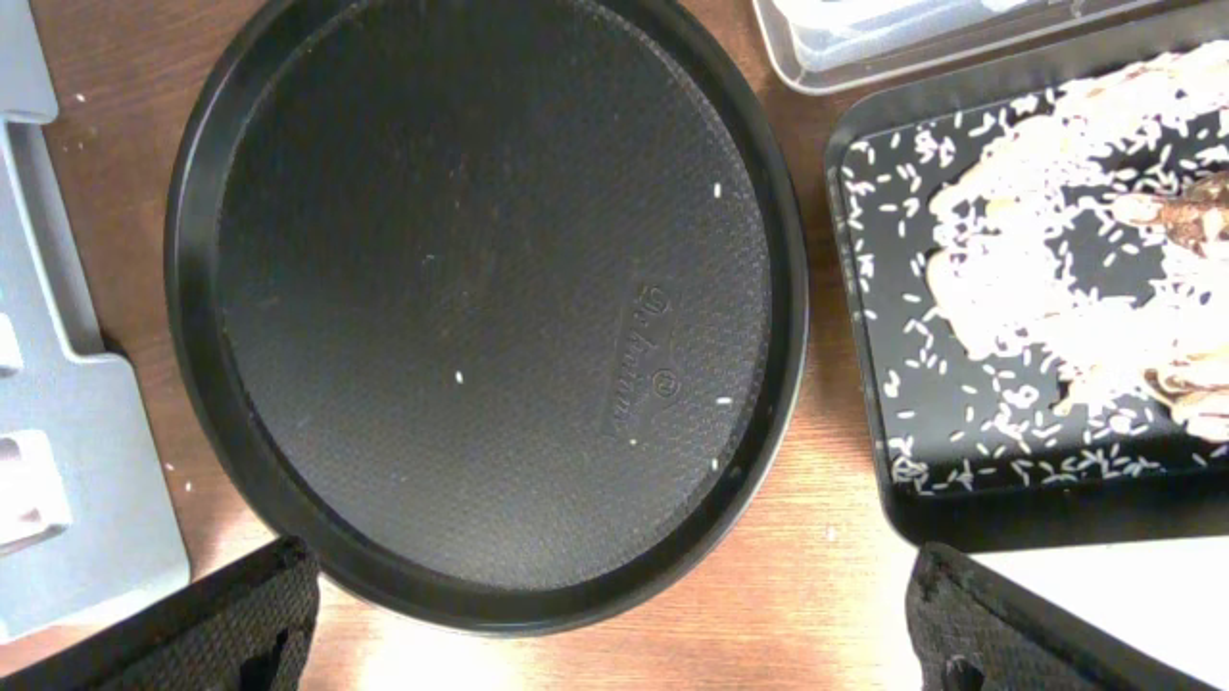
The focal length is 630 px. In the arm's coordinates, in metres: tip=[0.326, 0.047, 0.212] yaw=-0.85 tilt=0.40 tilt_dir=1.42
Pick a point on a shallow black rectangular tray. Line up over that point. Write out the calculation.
Shallow black rectangular tray: at (991, 515)
Where the gripper would land: (727, 363)
Gap right in the image: about 0.115 m
Gap up in the image: about -0.060 m
Image right, in the arm's axes = (cos(yaw), sin(yaw)) = (cos(-0.85), sin(-0.85)) = (0.660, -0.751)
Image up, in the arm's axes = (-sin(yaw), cos(yaw)) = (0.751, 0.660)
Move = gap right * image right + gap up * image up = 0.115 * (0.660, -0.751) + (-0.060) * (0.751, 0.660) = (0.031, -0.126) m
New position = tip + move = (0.326, 0.047) + (0.031, -0.126) = (0.357, -0.079) m
Length of the move = sqrt(0.031^2 + (-0.126)^2) = 0.130 m
Lined up already (within 0.02 m)? 0.130 >= 0.02, so no
